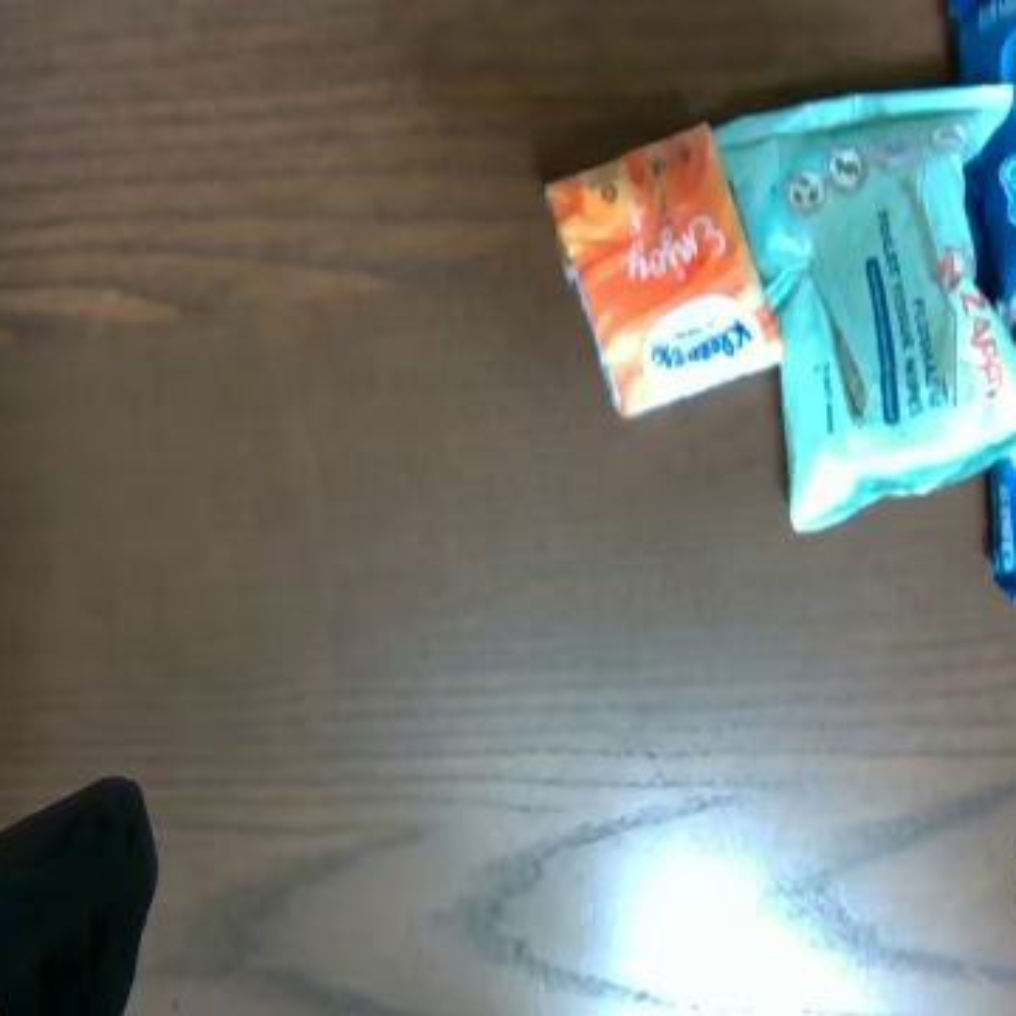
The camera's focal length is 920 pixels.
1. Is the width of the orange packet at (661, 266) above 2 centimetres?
yes
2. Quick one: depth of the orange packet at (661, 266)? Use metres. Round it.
The orange packet at (661, 266) appears at a camera distance of 0.27 metres.
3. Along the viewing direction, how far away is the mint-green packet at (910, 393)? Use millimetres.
From the viewpoint of this photo, the mint-green packet at (910, 393) is 258 millimetres away.
